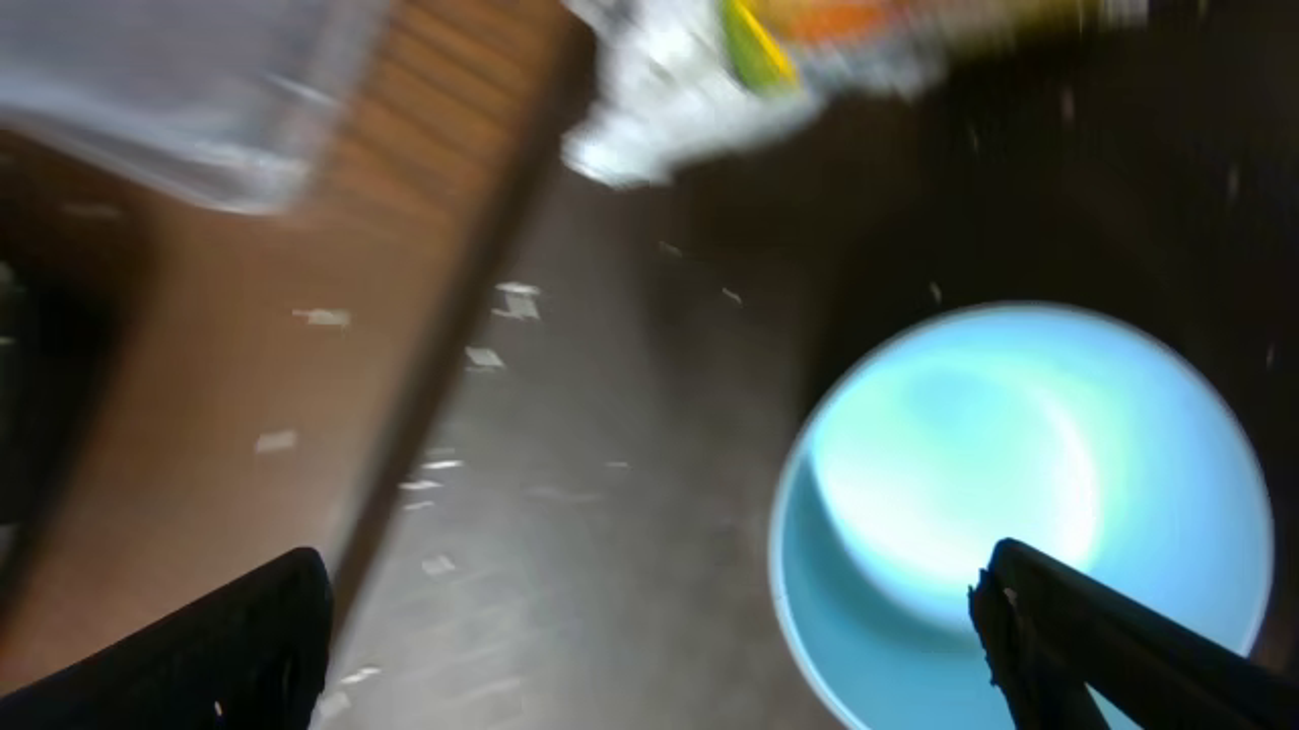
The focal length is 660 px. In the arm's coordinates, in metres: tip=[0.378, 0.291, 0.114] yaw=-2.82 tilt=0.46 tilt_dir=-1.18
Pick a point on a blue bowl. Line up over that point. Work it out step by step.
Blue bowl: at (914, 479)
Spot straight below the gripper: (658, 480)
Gap right in the picture ≈ 0.083 m
Gap up in the picture ≈ 0.001 m
Picture right, in the arm's axes = (cos(yaw), sin(yaw)) = (cos(-2.82), sin(-2.82)) = (-0.949, -0.316)
Picture up, in the arm's axes = (-sin(yaw), cos(yaw)) = (0.316, -0.949)
Move = gap right × picture right + gap up × picture up = 0.083 × (-0.949, -0.316) + 0.001 × (0.316, -0.949) = (-0.078, -0.027) m
New position = tip + move = (0.378, 0.291) + (-0.078, -0.027) = (0.300, 0.264) m
Distance to move = √((-0.078)² + (-0.027)²) = 0.083 m
Lined up before moving (within 0.02 m)? 0.083 ≥ 0.02, so no
